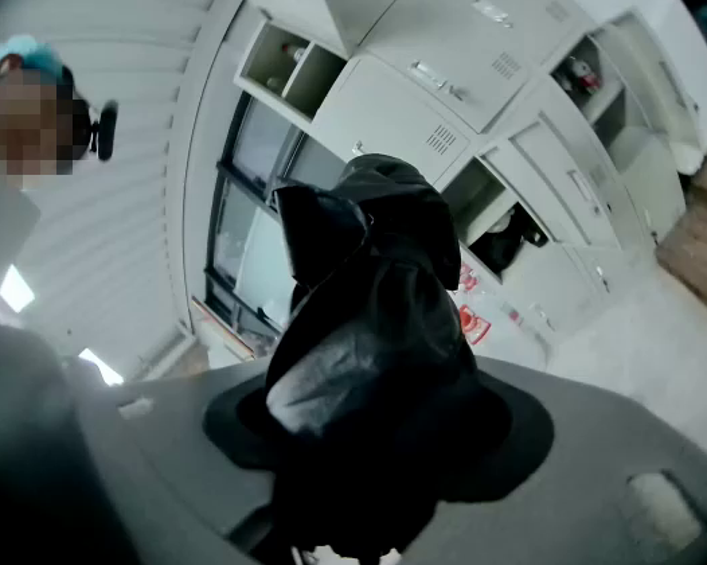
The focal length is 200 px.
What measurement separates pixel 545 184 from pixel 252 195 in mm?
1935

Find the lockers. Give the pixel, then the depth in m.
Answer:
(483,88), 0.328 m

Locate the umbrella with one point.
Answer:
(366, 346)

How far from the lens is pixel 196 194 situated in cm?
158.2

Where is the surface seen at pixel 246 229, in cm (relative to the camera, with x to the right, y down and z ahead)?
(-106.8, -49.9, 188.1)

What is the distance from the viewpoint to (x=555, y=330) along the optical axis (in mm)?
588

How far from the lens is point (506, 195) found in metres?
0.567

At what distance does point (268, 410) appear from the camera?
0.086 meters

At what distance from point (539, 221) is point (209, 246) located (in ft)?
9.398

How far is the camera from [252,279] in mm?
2223

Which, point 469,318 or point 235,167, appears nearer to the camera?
point 469,318

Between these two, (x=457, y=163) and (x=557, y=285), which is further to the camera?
(x=557, y=285)

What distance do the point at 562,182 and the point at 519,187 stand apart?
0.457 feet

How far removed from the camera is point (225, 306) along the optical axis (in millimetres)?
2650

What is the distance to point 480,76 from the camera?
1.020 feet

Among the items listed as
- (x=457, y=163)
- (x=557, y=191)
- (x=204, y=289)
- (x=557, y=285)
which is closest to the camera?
(x=557, y=191)

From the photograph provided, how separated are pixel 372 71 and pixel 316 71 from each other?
274mm

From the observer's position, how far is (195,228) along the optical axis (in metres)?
1.851

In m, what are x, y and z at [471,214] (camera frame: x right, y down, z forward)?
(0.480, -0.271, 0.720)
